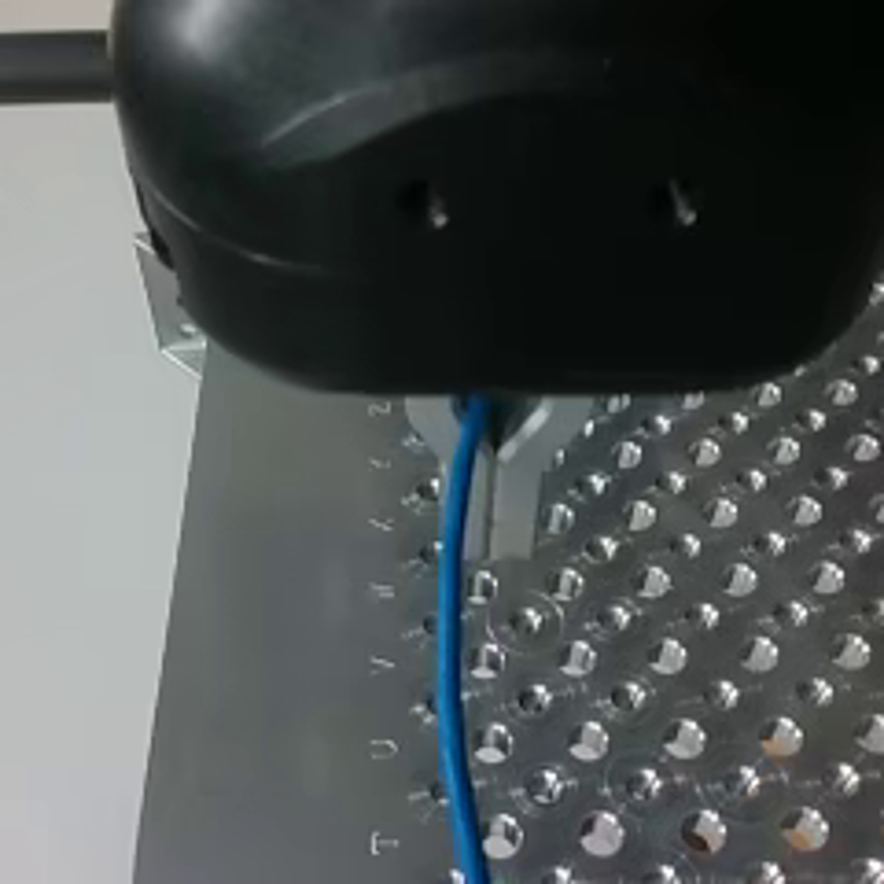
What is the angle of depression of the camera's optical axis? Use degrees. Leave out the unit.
48
